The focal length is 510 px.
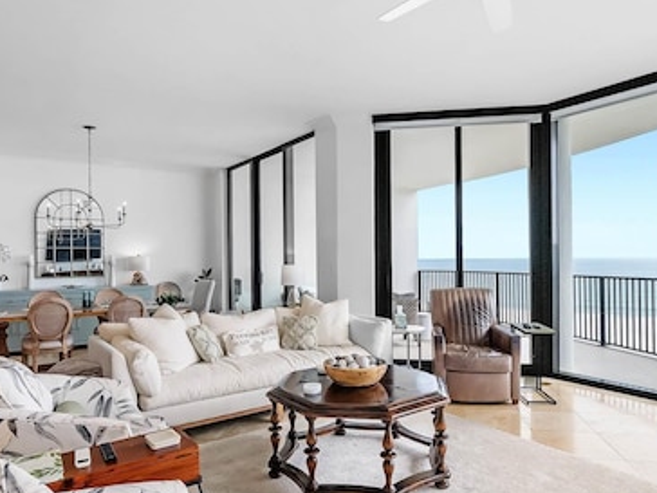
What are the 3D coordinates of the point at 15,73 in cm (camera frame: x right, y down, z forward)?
(-240, -134, 383)

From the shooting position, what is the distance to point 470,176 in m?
5.47

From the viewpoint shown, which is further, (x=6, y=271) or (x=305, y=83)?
(x=6, y=271)

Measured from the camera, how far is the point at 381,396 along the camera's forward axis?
289 cm

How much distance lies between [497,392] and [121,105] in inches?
168

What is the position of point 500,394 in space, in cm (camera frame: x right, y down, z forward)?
(144, 122, 428)

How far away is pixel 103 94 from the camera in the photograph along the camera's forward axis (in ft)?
14.5

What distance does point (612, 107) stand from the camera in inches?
185

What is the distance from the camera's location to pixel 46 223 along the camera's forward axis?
7318mm

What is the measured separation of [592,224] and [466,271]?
4.37ft

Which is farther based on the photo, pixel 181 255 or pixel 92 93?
pixel 181 255

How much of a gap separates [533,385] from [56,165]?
688 centimetres

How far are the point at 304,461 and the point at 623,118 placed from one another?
439 centimetres

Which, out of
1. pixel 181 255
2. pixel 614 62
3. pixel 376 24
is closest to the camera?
pixel 376 24

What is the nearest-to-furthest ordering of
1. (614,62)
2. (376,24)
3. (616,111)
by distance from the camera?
(376,24), (614,62), (616,111)

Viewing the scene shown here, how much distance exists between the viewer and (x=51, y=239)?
734cm

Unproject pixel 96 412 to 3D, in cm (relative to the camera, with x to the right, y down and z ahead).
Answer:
(-128, 91, 285)

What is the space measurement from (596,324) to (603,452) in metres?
3.47

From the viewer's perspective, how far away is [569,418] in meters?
3.94

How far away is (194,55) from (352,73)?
4.04ft

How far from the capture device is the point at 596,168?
503 centimetres

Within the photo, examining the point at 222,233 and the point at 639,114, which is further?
the point at 222,233

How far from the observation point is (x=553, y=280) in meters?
5.09
